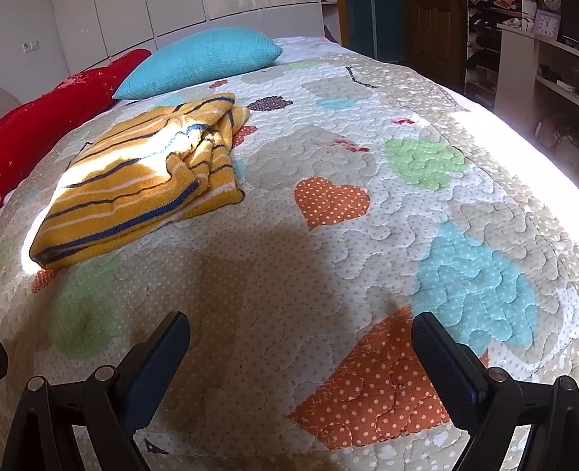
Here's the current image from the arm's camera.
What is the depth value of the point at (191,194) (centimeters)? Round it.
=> 19 cm
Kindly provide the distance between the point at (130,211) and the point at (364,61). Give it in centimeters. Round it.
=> 55 cm
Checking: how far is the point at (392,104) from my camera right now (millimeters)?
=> 327 mm
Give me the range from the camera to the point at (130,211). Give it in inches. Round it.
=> 8 in
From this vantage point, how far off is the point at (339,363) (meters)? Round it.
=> 0.13 m
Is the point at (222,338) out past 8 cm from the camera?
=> yes
